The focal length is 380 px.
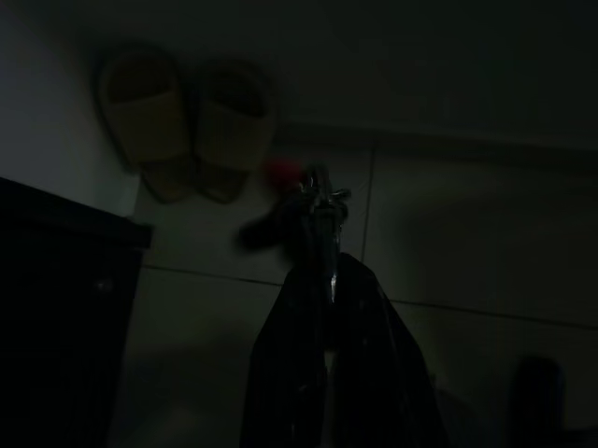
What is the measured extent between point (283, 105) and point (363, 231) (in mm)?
271

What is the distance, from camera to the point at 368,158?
74.1 centimetres

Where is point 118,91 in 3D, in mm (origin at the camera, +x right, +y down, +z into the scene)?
(-255, -192, 519)

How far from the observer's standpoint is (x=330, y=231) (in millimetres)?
102

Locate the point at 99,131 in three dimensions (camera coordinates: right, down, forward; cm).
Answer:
(-30.3, -14.7, 56.0)

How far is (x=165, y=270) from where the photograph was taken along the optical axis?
2.352ft

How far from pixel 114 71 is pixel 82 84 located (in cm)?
4.8

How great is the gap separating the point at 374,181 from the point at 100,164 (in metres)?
0.48

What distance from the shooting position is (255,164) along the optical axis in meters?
0.61

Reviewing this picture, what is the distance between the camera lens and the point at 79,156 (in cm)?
52.7

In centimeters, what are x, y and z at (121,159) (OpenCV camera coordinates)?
(-30.0, -11.6, 62.6)

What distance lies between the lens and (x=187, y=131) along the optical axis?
22.54 inches

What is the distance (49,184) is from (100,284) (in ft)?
0.60

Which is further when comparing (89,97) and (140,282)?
(140,282)

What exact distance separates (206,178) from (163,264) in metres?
0.19

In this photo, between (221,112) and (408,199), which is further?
(408,199)

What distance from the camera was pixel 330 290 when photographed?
8.4 centimetres

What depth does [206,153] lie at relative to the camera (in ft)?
1.90

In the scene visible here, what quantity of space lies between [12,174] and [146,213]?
306mm

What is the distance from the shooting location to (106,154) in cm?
58.9
